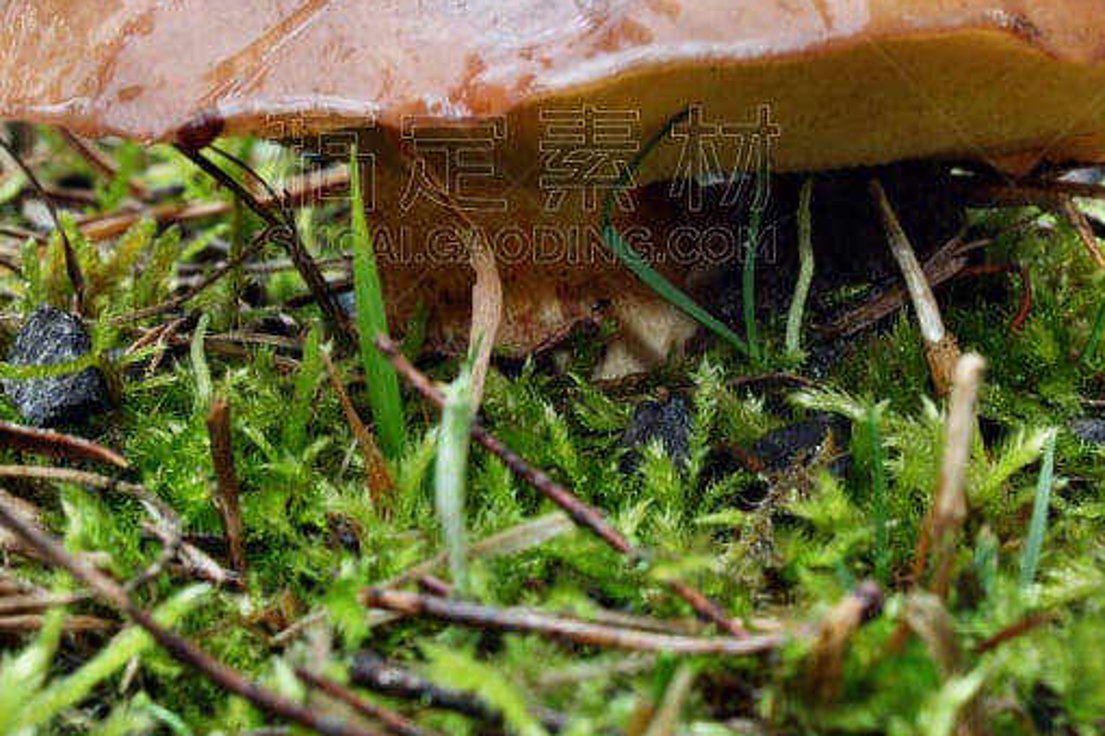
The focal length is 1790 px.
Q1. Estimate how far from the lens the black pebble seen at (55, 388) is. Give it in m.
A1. Approximately 0.127 meters.

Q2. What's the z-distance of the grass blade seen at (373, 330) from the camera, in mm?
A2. It's 117 millimeters away.

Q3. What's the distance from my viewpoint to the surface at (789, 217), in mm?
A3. Its depth is about 140 millimeters.

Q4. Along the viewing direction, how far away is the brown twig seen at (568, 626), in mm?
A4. 103 millimeters.

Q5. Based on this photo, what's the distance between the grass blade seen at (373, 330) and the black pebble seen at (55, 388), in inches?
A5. I'd say 1.0 inches.

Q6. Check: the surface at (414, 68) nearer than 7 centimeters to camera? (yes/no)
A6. no

